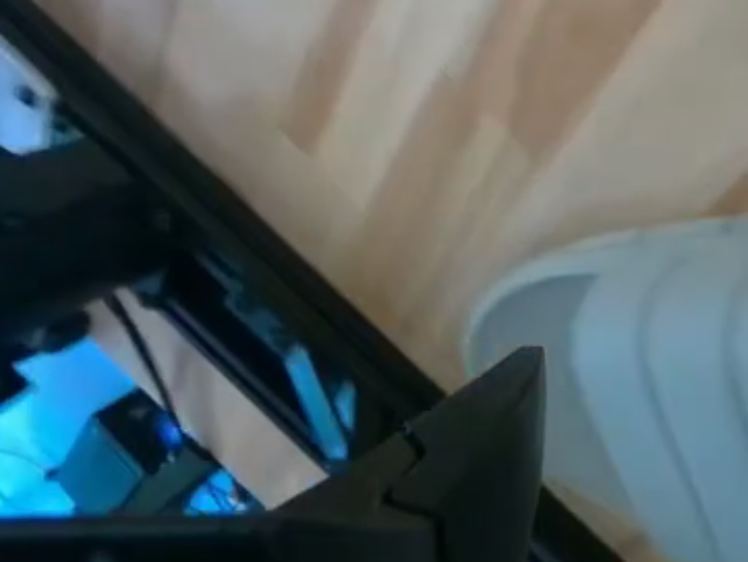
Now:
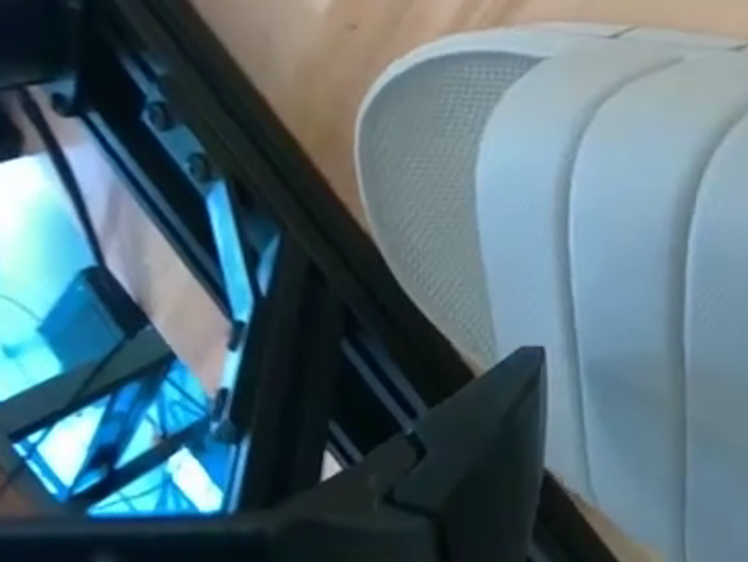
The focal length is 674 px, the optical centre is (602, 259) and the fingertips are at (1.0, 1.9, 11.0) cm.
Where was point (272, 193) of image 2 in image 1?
[343, 353]
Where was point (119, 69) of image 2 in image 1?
[198, 268]
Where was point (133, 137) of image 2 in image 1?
[213, 319]
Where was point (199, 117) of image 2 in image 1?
[277, 301]
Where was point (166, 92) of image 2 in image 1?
[246, 284]
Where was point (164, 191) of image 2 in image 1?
[242, 358]
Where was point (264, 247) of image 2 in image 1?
[342, 396]
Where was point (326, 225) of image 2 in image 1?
[392, 373]
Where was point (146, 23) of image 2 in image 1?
[219, 232]
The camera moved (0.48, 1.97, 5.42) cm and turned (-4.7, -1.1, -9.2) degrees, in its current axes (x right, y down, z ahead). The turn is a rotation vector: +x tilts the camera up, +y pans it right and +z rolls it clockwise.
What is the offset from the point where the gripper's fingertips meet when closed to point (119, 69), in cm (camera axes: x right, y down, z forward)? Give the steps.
Same point in image 1: (198, 268)
Lens distortion: small
Corrected for the turn = (198, 268) rotated by (4.7, 1.1, 9.2) degrees = (221, 150)
Shift in x = 221 - 119 = 102 px
Pixels from centre = 221 - 602 = -381 px
Depth = (focal length × move right - pixels from centre × move ahead) / shift = (674 × 0.48 - (-381) × 5.42) / 102 = (323.52 - (-2065.02)) / 102 = 2388.54 / 102 = 23.4 cm
Right of the camera ≈ -17.1 cm
Down from the camera ≈ -6.7 cm
From the fingertips = (right, down, depth) - fingertips = (-17.1, -6.7, 23.4) - (1.0, 1.9, 11.0) = (-18.1, -8.6, 12.4) cm
Would closing now pinch that exact spot? no
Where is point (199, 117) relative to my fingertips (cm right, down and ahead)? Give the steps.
Same point in image 1: (277, 301)
Lens distortion: small
Corrected for the turn = (277, 301) rotated by (4.7, 1.1, 9.2) degrees = (294, 195)
Shift in x = 294 - 199 = 95 px
Pixels from centre = 294 - 602 = -308 px
Depth = (focal length × move right - pixels from centre × move ahead) / shift = (674 × 0.48 - (-308) × 5.42) / 95 = (323.52 - (-1669.36)) / 95 = 1992.88 / 95 = 21.0 cm
Right of the camera = (x - centre x) × depth / focal length = (199 - 602) × 21.0 / 674 = -12.6 cm
Down from the camera = (y - centre y) × depth / focal length = (117 - 259) × 21.0 / 674 = -4.4 cm
From the fingertips = (right, down, depth) - fingertips = (-12.6, -4.4, 21.0) - (1.0, 1.9, 11.0) = (-13.6, -6.3, 10.0) cm
Would closing now pinch that exact spot? no
